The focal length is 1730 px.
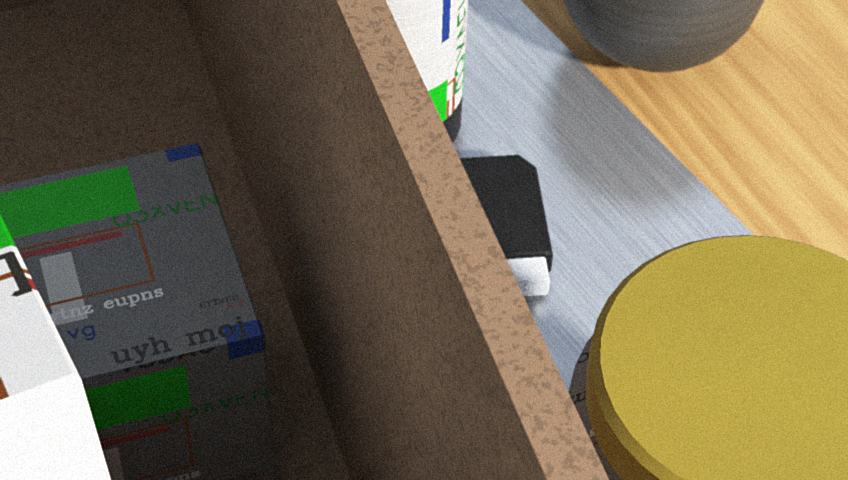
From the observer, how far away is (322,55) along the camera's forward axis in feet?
1.187

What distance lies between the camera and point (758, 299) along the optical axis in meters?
0.380

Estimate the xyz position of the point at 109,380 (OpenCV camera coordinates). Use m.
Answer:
(-0.072, 0.032, 0.397)

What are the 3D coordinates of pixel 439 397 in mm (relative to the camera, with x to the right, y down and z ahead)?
(3, 30, 327)

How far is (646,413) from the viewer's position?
1.181ft

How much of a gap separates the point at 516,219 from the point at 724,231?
0.213 ft

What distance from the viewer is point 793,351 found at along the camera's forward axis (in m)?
0.371

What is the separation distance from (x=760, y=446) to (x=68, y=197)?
182mm

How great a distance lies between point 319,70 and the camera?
0.369m

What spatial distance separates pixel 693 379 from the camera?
1.201 feet

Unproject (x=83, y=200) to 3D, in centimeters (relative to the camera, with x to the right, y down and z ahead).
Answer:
(-8.4, -1.0, 43.0)

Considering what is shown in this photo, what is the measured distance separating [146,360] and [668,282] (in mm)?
120

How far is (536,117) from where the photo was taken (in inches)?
21.81

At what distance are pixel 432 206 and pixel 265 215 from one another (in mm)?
209

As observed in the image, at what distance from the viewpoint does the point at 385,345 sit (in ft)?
1.208

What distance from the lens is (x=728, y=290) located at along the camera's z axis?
1.253ft

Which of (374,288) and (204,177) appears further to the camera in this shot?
(204,177)

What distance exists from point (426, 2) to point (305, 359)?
106mm

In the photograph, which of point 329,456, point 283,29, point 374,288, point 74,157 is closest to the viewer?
point 374,288

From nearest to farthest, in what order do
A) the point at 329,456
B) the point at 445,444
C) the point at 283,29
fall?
the point at 445,444 < the point at 283,29 < the point at 329,456

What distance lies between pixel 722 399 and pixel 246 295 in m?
0.116

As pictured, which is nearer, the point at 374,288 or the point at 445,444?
the point at 445,444
